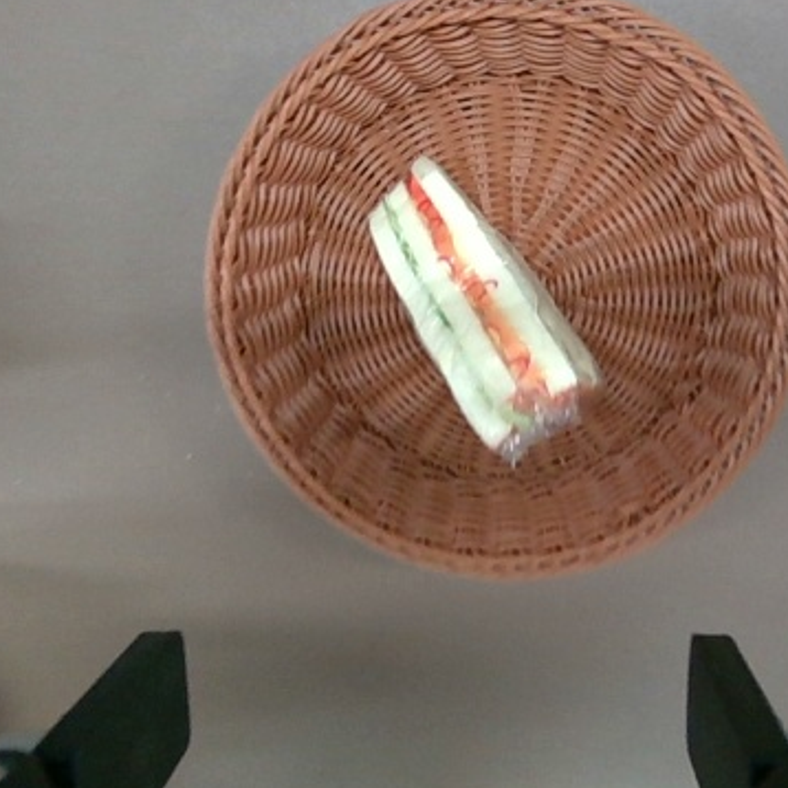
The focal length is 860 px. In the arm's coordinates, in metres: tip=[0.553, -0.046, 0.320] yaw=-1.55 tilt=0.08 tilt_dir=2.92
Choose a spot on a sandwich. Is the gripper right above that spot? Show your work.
Sandwich: at (478, 304)
Going straight down, the gripper lands at: (485, 384)
Gap right in the image ≈ -0.002 m
Gap up in the image ≈ 0.030 m
Image right, in the arm's axes = (cos(yaw), sin(yaw)) = (cos(-1.55), sin(-1.55)) = (0.021, -1.000)
Image up, in the arm's axes = (-sin(yaw), cos(yaw)) = (1.000, 0.021)
Move = gap right · image right + gap up · image up = -0.002 · (0.021, -1.000) + 0.030 · (1.000, 0.021) = (0.030, 0.003) m
New position = tip + move = (0.553, -0.046) + (0.030, 0.003) = (0.583, -0.043) m
Length of the move = √(0.030² + 0.003²) = 0.030 m
Lined up (within 0.02 m)? 0.030 ≥ 0.02, so no
